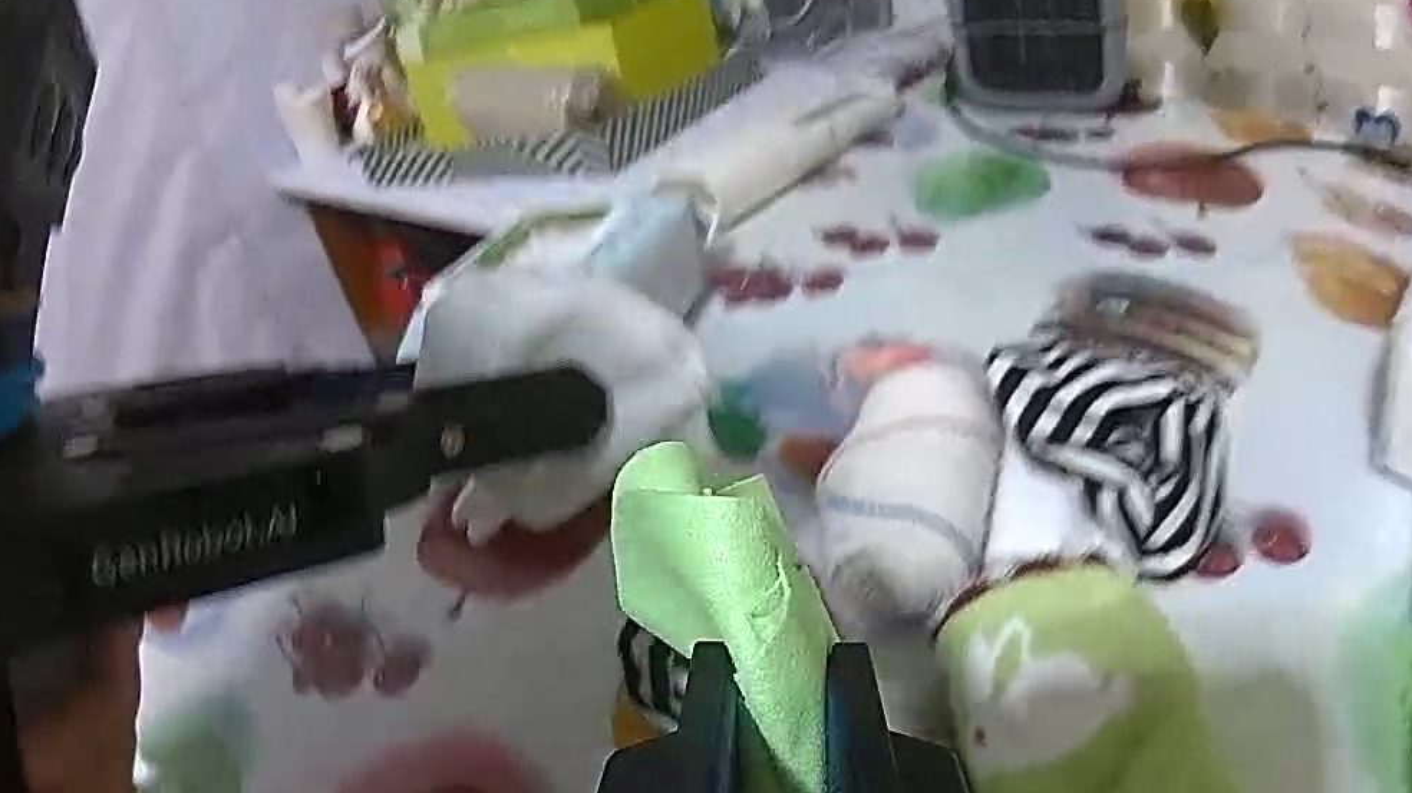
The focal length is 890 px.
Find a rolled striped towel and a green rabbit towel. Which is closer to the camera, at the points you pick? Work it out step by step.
Rolled striped towel: at (903, 491), depth ≈ 22.9 cm
Green rabbit towel: at (1078, 707), depth ≈ 17.8 cm
Compare the depths: 17.8 < 22.9
Closer to the camera: green rabbit towel
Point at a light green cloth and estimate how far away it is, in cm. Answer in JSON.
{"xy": [723, 564], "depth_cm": 12.7}
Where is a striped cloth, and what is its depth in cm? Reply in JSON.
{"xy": [1119, 432], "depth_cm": 23.5}
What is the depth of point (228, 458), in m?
0.107
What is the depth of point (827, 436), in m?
0.324
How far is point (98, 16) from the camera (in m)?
0.732
